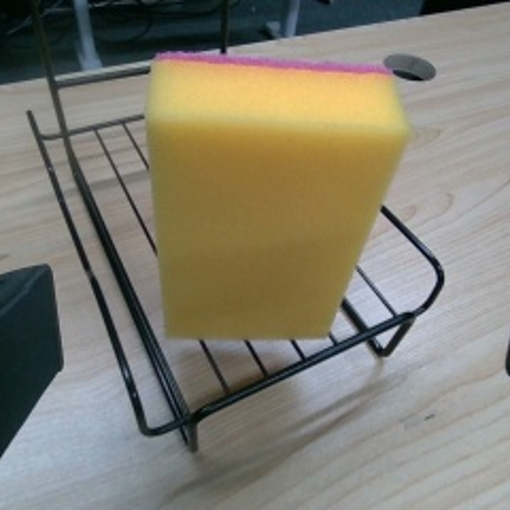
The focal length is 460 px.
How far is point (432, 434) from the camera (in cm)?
21.4
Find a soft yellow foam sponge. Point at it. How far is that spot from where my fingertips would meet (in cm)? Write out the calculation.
Where the fingertips would meet: at (275, 285), depth ≈ 11.4 cm
Soft yellow foam sponge: at (277, 134), depth ≈ 11.9 cm
Ahead = object depth - fingertip depth = 11.9 - 11.4 = 0.5 cm
Right of the fingertips ≈ 0.1 cm
Down from the fingertips ≈ -3.9 cm
Straight-line distance = √(ahead² + right² + down²) = √(0.5² + 0.1² + (-3.9)²) = 3.9 cm
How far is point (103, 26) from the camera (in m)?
1.81
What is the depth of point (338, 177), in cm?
13.0
